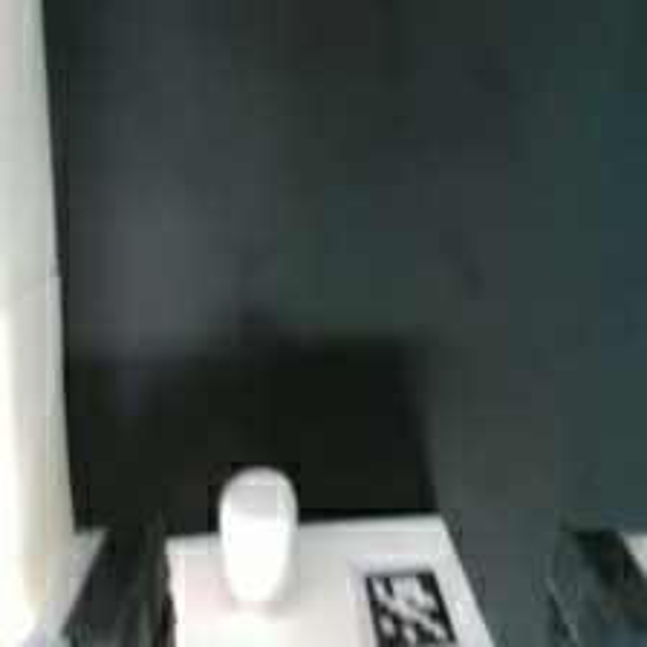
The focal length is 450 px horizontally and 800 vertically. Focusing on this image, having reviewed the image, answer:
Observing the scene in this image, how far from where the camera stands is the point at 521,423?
0.144 m

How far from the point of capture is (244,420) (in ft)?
0.445

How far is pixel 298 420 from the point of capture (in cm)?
13.7

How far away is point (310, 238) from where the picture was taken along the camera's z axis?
5.12 inches

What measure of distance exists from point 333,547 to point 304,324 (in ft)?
0.124

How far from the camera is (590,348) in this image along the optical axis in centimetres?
14.3

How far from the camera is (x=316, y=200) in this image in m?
0.129

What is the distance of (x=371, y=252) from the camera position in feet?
0.434

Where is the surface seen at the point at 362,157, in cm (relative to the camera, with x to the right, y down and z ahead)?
(1.0, -2.5, 12.8)

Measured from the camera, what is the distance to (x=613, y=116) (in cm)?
13.3

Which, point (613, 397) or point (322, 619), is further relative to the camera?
point (613, 397)

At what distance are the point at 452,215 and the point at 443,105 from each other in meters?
0.018

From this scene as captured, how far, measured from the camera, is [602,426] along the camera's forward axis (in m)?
0.147

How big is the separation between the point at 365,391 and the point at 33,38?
0.333ft

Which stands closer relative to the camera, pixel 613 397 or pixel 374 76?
pixel 374 76

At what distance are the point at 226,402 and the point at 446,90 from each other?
0.264 feet

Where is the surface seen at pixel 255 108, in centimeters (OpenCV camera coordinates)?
(-2.0, -3.2, 12.4)

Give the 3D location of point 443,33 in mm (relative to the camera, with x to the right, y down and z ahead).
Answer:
(32, -44, 125)

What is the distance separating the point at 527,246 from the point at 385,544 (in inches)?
2.57

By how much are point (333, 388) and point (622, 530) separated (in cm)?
10.3
